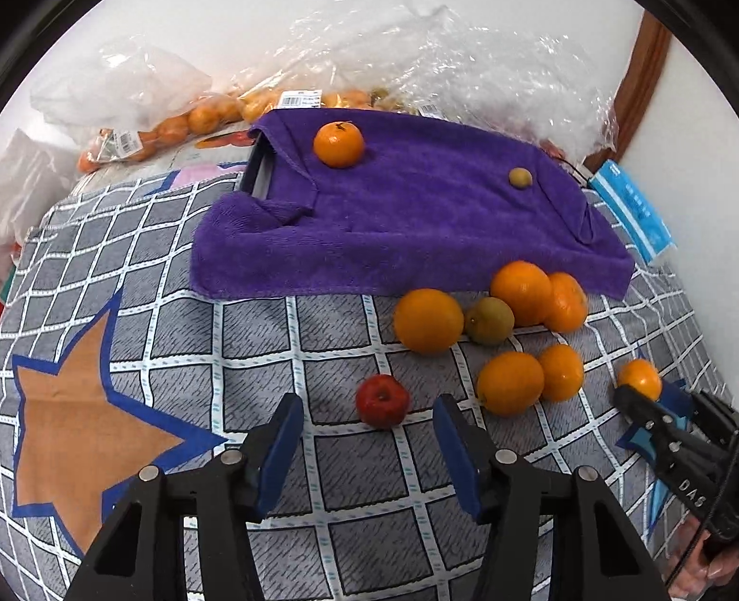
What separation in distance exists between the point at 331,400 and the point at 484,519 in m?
0.086

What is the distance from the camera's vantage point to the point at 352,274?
15.2 centimetres

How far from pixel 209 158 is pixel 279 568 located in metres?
0.322

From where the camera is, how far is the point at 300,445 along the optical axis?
0.111 metres

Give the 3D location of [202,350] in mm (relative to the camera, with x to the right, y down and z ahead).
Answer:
(-82, 23, 127)

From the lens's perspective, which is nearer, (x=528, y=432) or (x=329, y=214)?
(x=528, y=432)

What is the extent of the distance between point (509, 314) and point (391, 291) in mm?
67

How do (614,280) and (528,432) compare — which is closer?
(528,432)

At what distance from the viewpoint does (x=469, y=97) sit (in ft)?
0.922

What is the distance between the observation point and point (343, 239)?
0.138 m

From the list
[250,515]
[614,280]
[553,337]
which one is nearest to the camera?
[250,515]

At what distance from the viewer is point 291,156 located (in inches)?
8.31

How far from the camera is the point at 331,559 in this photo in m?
0.080

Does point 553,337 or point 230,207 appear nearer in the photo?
point 230,207

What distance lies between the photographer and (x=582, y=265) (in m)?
0.176

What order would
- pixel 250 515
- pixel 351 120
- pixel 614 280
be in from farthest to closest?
1. pixel 351 120
2. pixel 614 280
3. pixel 250 515

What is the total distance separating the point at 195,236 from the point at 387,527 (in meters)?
0.167

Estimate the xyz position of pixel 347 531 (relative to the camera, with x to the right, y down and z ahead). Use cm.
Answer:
(-0.9, 9.1, 9.0)

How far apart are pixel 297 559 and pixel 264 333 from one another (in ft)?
0.352

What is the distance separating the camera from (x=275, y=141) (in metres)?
0.208

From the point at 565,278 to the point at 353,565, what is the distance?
7.85 inches

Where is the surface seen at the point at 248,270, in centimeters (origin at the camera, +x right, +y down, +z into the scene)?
(-6.1, -1.6, 13.8)

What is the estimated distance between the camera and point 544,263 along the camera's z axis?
0.168 metres
